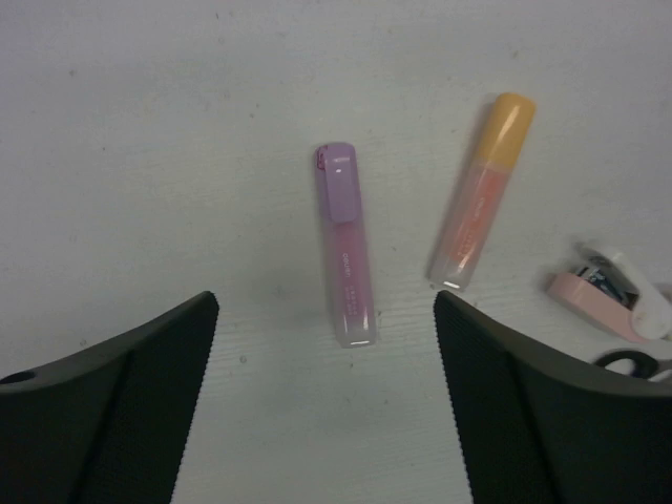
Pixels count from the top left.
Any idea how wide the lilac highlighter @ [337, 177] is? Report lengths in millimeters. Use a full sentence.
The width of the lilac highlighter @ [337, 177] is 25 mm.

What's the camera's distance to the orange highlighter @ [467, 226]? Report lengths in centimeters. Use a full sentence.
The orange highlighter @ [467, 226] sits 23.6 cm from the camera.

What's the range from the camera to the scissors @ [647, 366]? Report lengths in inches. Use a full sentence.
The distance from the camera to the scissors @ [647, 366] is 10.3 in.

